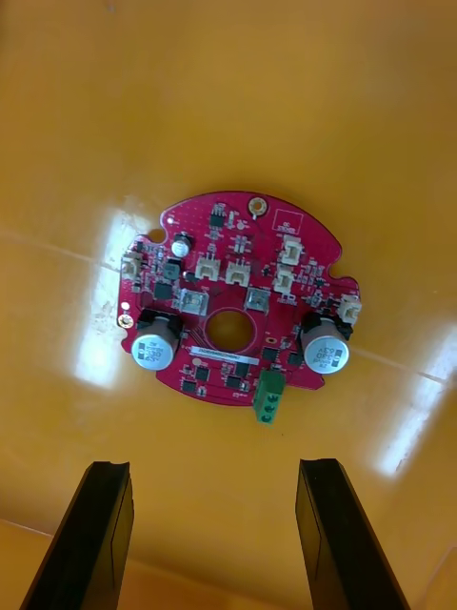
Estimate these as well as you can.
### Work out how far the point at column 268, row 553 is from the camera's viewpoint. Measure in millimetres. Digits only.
188

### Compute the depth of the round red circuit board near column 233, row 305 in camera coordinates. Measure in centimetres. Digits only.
14.4

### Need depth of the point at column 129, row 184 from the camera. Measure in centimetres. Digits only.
14.5

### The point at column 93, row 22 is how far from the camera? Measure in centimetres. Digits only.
13.1

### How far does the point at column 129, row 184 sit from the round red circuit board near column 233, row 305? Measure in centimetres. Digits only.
6.2

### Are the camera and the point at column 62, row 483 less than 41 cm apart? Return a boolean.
True

